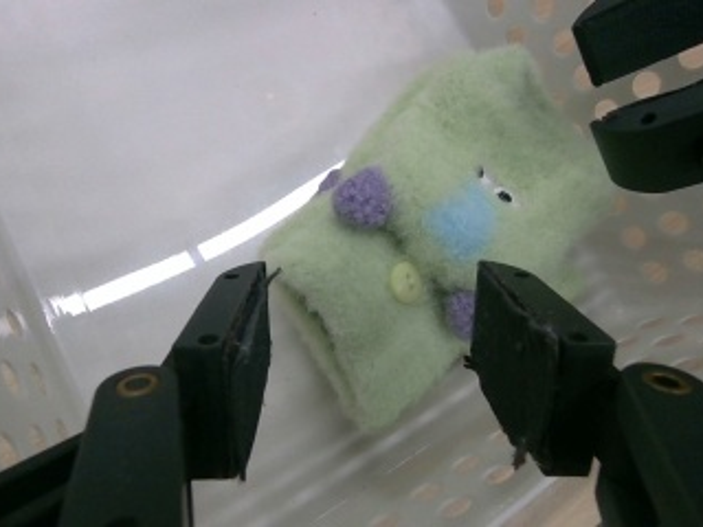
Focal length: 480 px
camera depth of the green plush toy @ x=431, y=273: 12.9 centimeters
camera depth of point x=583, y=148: 15.0 centimeters
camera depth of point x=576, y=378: 6.4 centimeters
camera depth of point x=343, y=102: 18.3 centimeters
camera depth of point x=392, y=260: 12.9 centimeters
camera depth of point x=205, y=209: 15.7 centimeters
